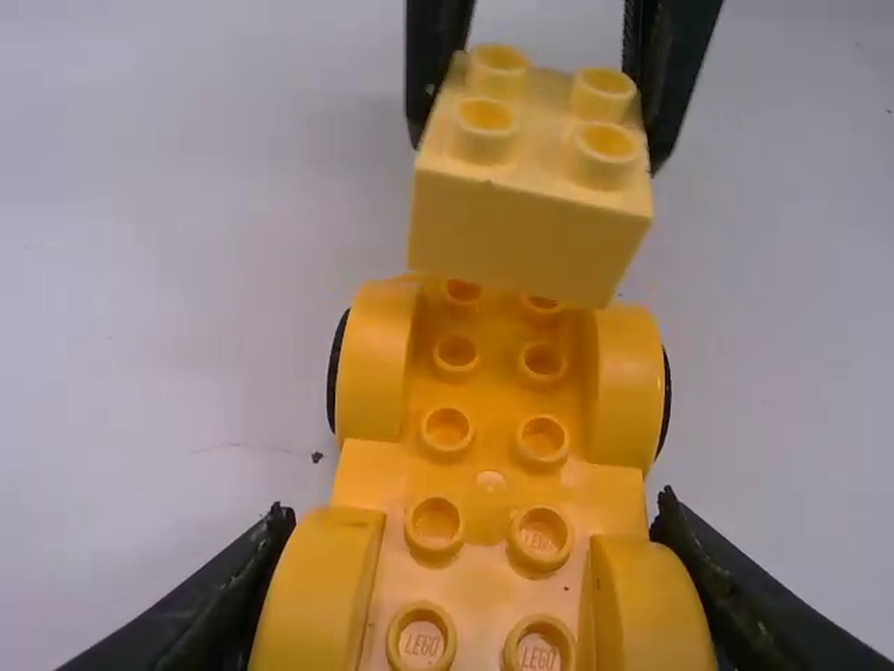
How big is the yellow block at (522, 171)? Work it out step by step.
Actual span ≈ 3.2 cm
Edges: (418, 149), (652, 199)
Span in the image = √((652 - 418)² + (199 - 149)²) = 239 px
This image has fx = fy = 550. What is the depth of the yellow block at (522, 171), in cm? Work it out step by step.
Depth = focal length · actual span / span in the image = 550 · 3.2 / 239 = 7.4 cm
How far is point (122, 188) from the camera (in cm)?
16.4
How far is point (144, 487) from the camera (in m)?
0.106
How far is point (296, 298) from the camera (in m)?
0.139
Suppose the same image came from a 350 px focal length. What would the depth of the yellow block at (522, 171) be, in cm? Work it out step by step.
Depth = focal length · actual span / span in the image = 350 · 3.2 / 239 = 4.7 cm
